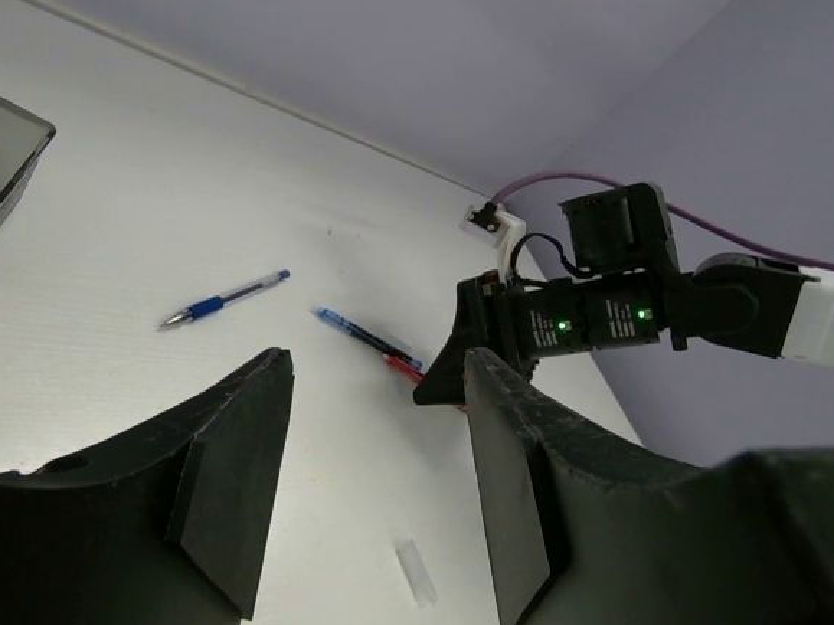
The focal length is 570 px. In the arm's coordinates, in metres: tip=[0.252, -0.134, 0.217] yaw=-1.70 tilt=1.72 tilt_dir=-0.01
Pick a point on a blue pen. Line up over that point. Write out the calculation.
Blue pen: at (213, 303)
Going straight down, the gripper lands at: (96, 613)
Gap right in the picture ≈ -0.003 m
Gap up in the picture ≈ 0.206 m
Picture right, in the arm's axes = (cos(yaw), sin(yaw)) = (cos(-1.70), sin(-1.70)) = (-0.129, -0.992)
Picture up, in the arm's axes = (-sin(yaw), cos(yaw)) = (0.992, -0.129)
Move = gap right × picture right + gap up × picture up = -0.003 × (-0.129, -0.992) + 0.206 × (0.992, -0.129) = (0.205, -0.024) m
Target = tip + move = (0.252, -0.134) + (0.205, -0.024) = (0.457, -0.158) m
Length of the move = √(0.205² + (-0.024)²) = 0.206 m
Already lined up (within 0.02 m)? 0.206 ≥ 0.02, so no
